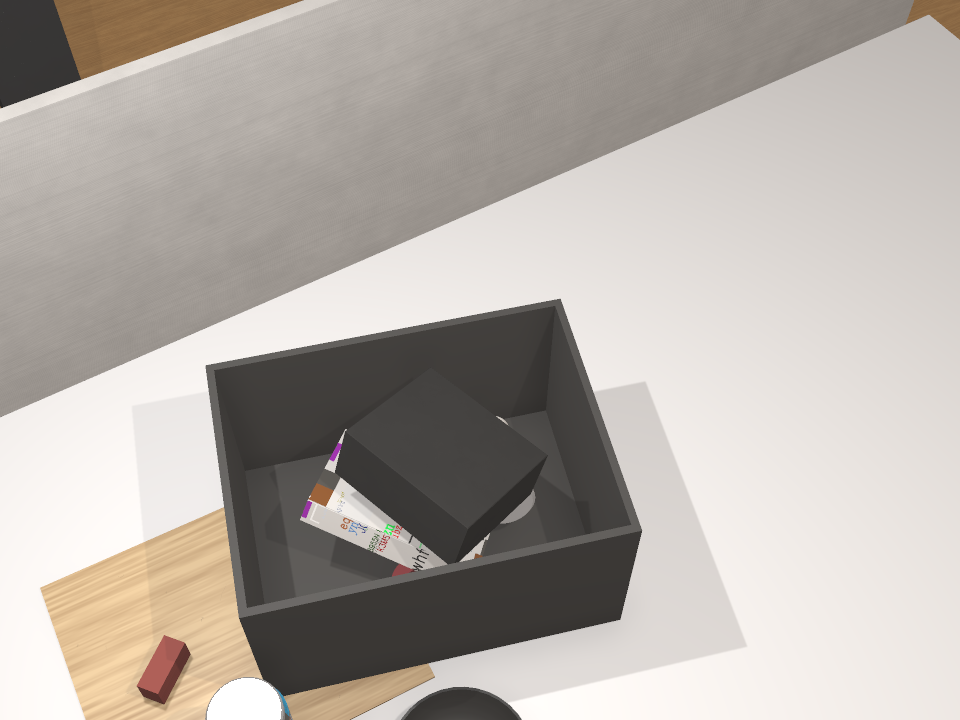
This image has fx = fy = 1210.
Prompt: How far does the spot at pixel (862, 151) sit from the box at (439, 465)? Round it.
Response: 0.9 m.

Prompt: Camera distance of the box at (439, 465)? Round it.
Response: 1.3 m.

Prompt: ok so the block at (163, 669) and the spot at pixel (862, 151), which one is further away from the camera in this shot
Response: The spot at pixel (862, 151).

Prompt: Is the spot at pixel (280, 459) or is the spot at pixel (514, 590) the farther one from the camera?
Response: The spot at pixel (280, 459).

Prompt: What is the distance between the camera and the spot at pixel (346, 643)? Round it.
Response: 1.3 m.

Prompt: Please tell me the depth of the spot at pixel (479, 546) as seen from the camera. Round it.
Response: 1.4 m.

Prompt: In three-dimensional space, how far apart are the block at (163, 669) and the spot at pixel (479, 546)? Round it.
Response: 0.4 m.

